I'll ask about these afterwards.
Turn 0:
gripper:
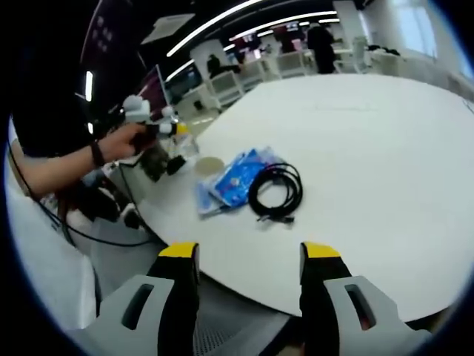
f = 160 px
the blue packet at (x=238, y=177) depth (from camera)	335 mm
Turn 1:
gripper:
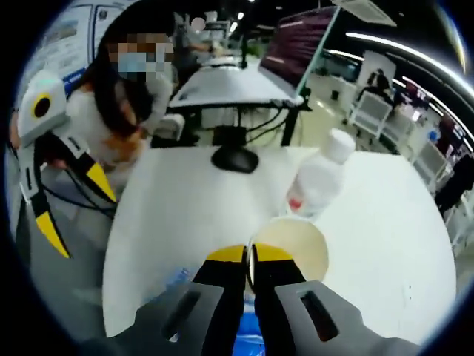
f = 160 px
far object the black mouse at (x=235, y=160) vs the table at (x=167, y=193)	the black mouse
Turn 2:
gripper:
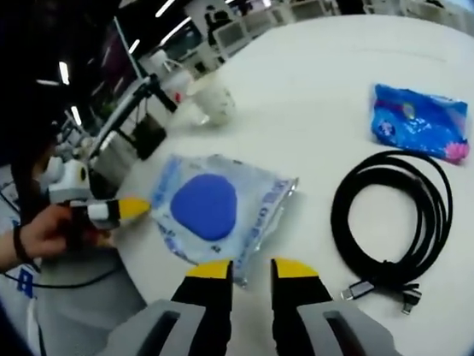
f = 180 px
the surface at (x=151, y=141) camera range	422 mm
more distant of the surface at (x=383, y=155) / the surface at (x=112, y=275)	the surface at (x=112, y=275)
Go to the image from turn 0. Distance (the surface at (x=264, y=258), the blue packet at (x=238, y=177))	177 mm
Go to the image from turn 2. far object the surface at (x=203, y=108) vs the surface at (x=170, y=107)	the surface at (x=170, y=107)
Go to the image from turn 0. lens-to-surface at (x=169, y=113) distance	525 mm
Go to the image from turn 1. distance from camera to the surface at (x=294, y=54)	263 mm
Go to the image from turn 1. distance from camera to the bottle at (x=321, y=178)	151 mm
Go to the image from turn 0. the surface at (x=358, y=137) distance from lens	308 mm
